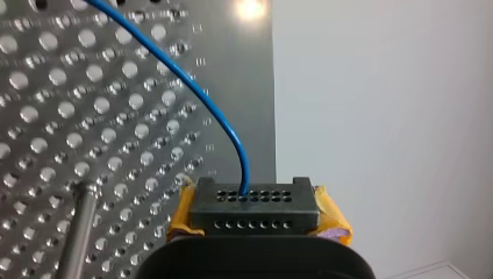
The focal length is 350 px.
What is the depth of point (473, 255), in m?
1.48
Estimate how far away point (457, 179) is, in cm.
127.1
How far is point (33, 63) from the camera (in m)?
0.20
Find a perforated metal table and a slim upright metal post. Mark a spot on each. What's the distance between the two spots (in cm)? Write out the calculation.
Perforated metal table: at (57, 116), depth ≈ 21.0 cm
Slim upright metal post: at (81, 227), depth ≈ 19.3 cm
Difference across the image ≈ 6.6 cm
Depth difference = 21.0 - 19.3 = 1.7 cm
Total distance = √(difference across the image² + depth difference²) = √(6.6² + 1.7²) = 6.8 cm
